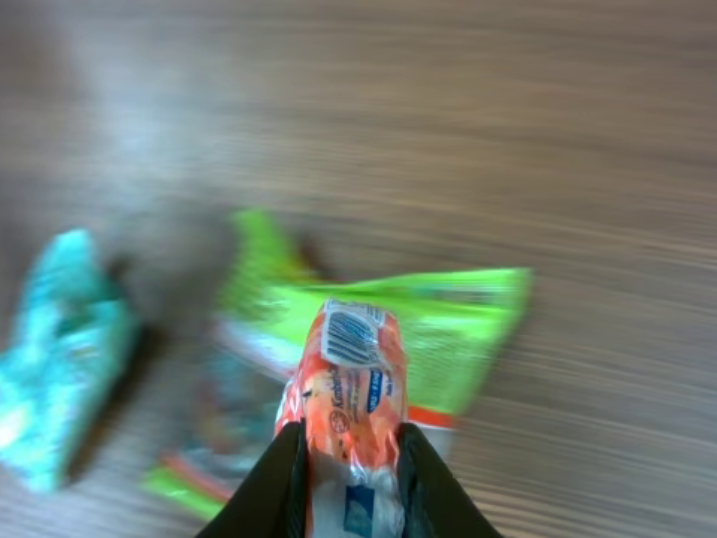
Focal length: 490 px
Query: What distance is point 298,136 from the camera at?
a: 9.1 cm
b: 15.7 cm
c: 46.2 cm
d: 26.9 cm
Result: d
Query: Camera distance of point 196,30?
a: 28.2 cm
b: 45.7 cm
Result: a
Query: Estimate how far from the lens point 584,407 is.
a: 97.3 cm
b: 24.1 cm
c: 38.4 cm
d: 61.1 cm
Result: b
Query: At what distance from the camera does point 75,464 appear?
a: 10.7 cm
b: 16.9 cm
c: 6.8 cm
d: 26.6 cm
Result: d
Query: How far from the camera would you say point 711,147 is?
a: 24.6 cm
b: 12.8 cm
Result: a
